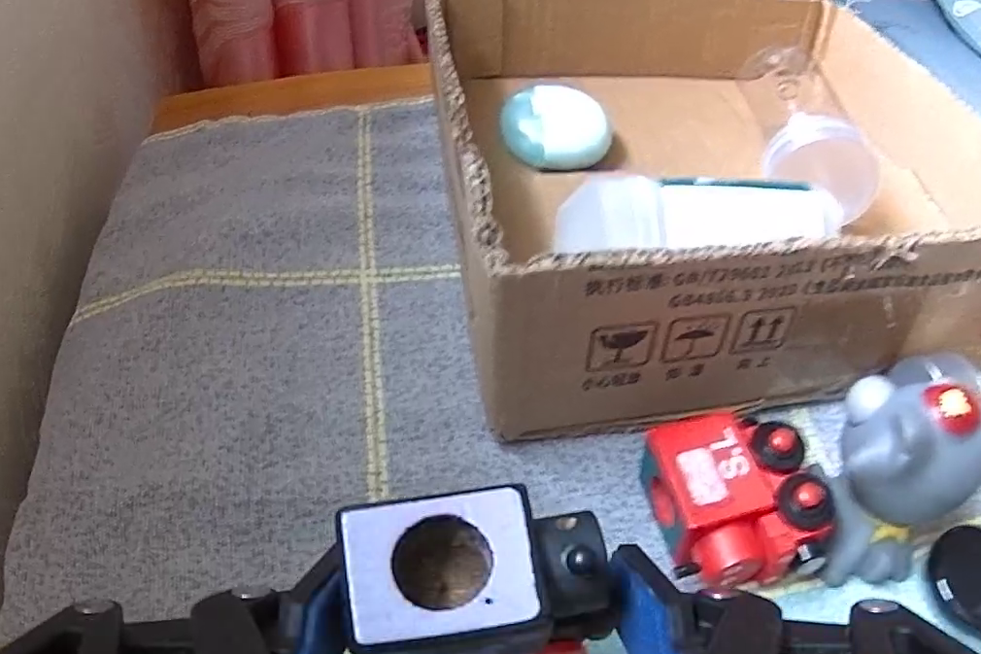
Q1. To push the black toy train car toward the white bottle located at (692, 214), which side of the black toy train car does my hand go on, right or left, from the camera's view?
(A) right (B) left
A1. B

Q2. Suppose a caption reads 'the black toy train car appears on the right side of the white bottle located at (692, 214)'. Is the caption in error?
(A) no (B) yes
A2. B

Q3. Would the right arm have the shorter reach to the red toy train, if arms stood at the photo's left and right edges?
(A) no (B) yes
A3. B

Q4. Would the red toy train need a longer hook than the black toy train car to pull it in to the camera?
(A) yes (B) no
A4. A

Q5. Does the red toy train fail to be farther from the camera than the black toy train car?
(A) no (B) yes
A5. A

